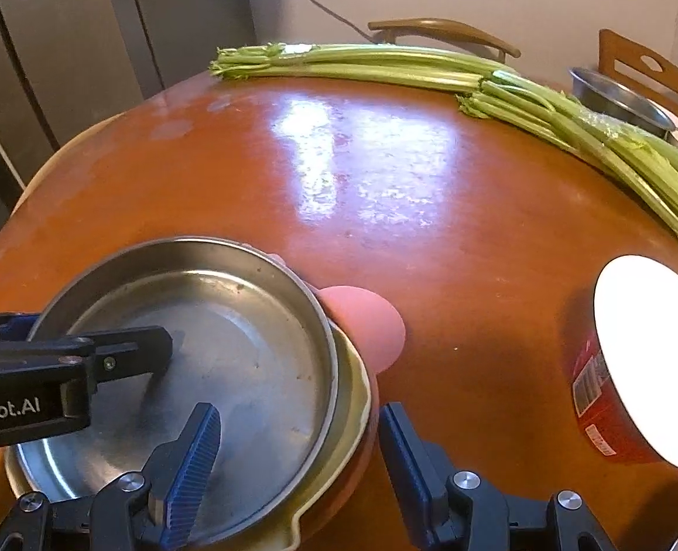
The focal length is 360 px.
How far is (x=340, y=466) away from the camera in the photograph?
0.102 meters

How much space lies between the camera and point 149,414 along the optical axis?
126mm

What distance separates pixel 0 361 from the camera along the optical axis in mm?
57

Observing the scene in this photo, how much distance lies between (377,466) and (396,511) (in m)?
0.021

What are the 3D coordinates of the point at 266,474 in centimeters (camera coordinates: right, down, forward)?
(-2.5, 7.1, 11.3)

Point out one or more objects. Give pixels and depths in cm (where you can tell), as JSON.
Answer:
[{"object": "steel plate", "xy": [251, 339], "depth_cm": 15.0}, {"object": "red cup", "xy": [596, 386], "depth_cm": 12.2}, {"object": "cream dish", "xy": [356, 386], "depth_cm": 12.7}, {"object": "celery", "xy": [632, 163]}, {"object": "pink disc", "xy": [368, 327], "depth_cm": 17.9}]

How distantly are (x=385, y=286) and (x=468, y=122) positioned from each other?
247 millimetres

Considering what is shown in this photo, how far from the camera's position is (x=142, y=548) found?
0.047 m

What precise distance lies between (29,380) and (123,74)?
885 millimetres

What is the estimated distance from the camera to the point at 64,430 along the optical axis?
6.6 cm

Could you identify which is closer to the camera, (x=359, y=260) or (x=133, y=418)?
(x=133, y=418)

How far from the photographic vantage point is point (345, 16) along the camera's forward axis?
103.5 centimetres

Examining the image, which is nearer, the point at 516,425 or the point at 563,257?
the point at 516,425

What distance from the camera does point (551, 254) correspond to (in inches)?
8.45

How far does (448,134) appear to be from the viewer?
1.042 feet

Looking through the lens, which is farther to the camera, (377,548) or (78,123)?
(78,123)

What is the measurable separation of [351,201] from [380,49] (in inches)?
10.77

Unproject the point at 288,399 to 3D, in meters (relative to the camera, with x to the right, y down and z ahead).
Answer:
(-0.019, 0.047, 0.132)
